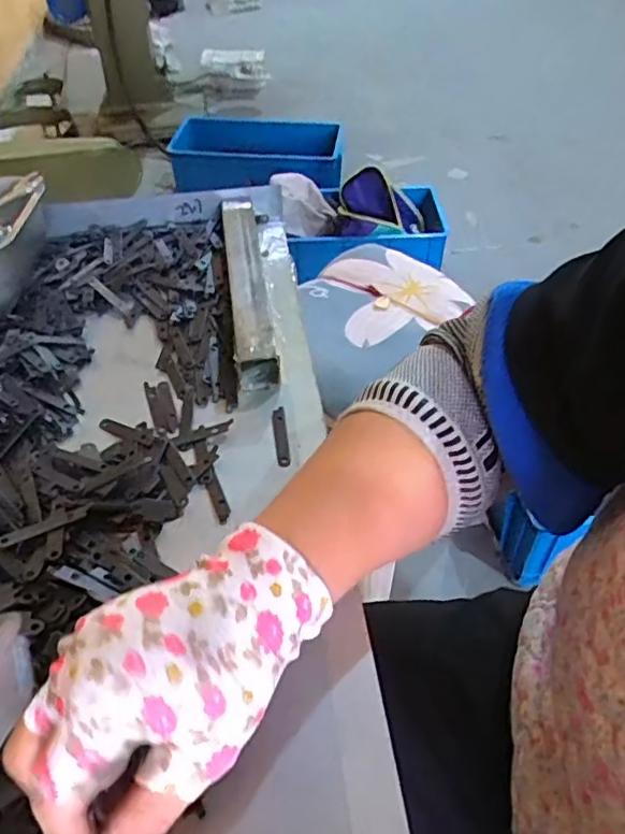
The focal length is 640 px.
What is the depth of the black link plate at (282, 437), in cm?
43.2
